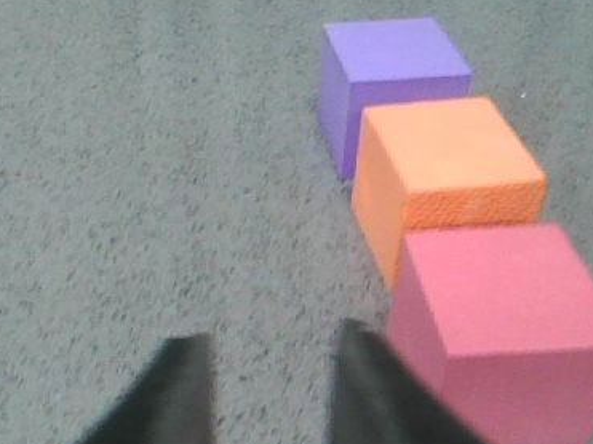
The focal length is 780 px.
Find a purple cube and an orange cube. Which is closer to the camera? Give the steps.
Purple cube: at (378, 61), depth ≈ 38.5 cm
Orange cube: at (441, 162), depth ≈ 32.0 cm
Depths: 32.0 < 38.5
Closer: orange cube
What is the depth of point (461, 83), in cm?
38.0
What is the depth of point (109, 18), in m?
0.547
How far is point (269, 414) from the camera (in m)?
0.294
